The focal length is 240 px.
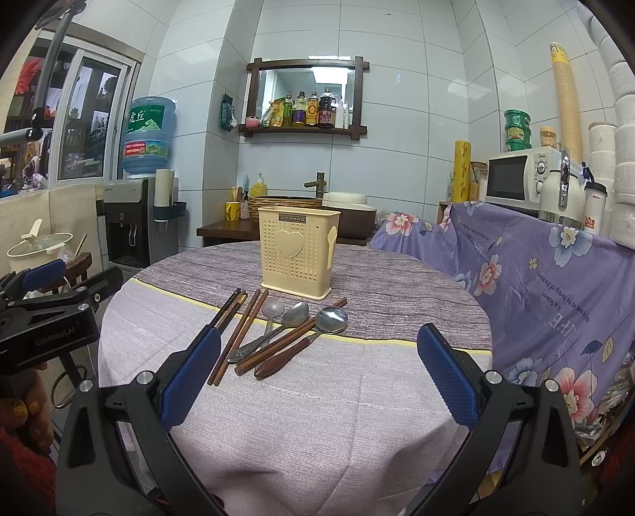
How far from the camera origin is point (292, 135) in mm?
1356

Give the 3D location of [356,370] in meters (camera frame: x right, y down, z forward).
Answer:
(0.044, 0.132, 0.257)

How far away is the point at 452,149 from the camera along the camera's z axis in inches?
50.09

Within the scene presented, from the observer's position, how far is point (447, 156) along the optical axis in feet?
4.236

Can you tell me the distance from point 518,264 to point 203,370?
839 millimetres

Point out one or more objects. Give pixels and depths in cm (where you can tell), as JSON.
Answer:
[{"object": "microwave", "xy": [515, 176], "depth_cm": 72.3}, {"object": "floral purple cloth", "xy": [555, 286]}, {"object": "wooden handle", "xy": [283, 359], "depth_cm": 26.5}, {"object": "grey-purple tablecloth", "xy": [358, 416], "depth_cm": 19.1}, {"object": "cream perforated utensil holder", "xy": [297, 256], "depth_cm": 43.2}]

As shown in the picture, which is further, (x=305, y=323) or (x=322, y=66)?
(x=322, y=66)

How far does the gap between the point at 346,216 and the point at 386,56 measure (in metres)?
1.193

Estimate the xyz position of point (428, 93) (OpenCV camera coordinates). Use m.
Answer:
(0.703, -1.036, 1.190)

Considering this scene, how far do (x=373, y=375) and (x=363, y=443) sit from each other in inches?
3.71

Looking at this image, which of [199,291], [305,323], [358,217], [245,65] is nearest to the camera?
[305,323]

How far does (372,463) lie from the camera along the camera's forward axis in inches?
5.49

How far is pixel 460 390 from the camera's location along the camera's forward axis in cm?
6.5

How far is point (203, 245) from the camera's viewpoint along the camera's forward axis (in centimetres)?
115.7

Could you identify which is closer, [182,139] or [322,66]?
[182,139]

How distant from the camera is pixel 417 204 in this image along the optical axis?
4.575 ft

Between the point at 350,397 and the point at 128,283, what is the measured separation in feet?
1.631

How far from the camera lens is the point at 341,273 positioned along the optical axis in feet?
1.913
